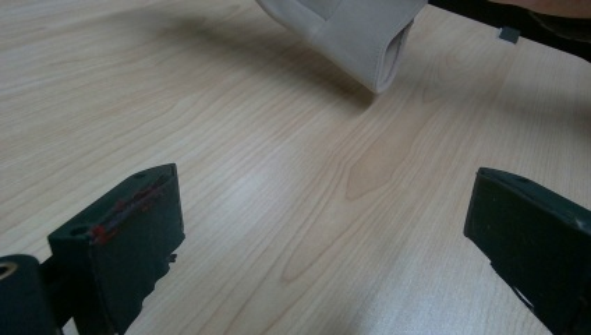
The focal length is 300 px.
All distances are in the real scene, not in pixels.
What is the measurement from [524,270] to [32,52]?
31.2 centimetres

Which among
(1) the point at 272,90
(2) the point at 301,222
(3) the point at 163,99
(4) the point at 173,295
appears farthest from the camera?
(1) the point at 272,90

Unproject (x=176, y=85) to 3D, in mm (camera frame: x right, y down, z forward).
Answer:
(-86, -59, 217)

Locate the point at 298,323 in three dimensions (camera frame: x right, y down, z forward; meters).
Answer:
(0.001, 0.062, 0.121)

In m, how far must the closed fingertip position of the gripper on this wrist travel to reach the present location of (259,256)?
0.048

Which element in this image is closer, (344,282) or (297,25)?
(344,282)

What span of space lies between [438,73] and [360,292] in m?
0.232

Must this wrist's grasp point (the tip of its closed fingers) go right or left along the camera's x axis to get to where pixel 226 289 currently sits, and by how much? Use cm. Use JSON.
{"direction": "left", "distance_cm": 3.8}

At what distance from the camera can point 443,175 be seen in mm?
190

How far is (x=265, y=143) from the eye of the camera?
0.620 ft

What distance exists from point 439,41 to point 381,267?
0.965 feet

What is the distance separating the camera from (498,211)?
3.01 inches

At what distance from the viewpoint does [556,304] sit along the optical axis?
6.3 centimetres

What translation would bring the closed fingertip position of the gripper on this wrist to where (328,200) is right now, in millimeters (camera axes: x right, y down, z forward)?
(8, 10, 51)

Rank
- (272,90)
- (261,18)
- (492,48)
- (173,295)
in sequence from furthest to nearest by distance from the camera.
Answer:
(492,48)
(261,18)
(272,90)
(173,295)

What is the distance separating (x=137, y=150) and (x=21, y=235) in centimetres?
6.4

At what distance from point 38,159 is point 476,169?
0.257m

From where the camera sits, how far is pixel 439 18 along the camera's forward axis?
383 mm

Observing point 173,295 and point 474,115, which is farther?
point 474,115

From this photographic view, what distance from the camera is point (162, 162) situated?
16.8 centimetres

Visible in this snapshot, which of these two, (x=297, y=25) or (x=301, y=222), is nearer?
(x=301, y=222)

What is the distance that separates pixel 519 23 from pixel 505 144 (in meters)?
0.275

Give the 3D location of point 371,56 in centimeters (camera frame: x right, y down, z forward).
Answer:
(5.1, -7.6, 20.5)

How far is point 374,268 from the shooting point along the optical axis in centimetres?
14.1

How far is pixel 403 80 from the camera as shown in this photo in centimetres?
26.4

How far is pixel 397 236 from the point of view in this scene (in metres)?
0.155

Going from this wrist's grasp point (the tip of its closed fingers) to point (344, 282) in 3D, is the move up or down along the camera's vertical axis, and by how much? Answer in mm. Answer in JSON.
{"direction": "down", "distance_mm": 44}
